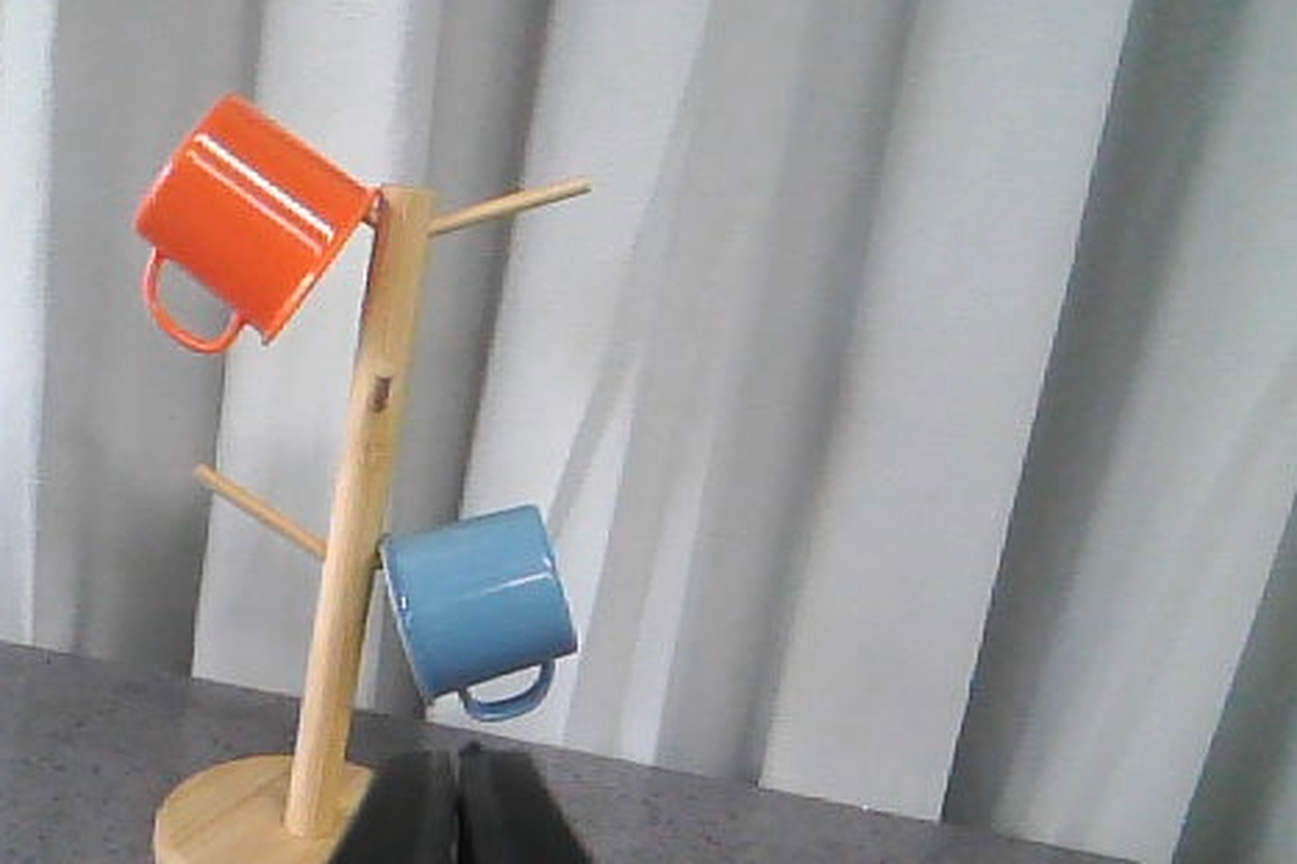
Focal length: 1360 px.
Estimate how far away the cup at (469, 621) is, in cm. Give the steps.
True span ≈ 6.6 cm
Edge pixels: (403, 640), (561, 596)
Span in pixels = sqrt((561 - 403)^2 + (640 - 596)^2) = 164 px
Distance from the camera = focal length * true span / span in pixels = 1360 * 6.6 / 164 = 54.7 cm
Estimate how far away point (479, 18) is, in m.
0.653
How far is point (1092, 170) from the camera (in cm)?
63.4
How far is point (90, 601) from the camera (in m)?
0.770
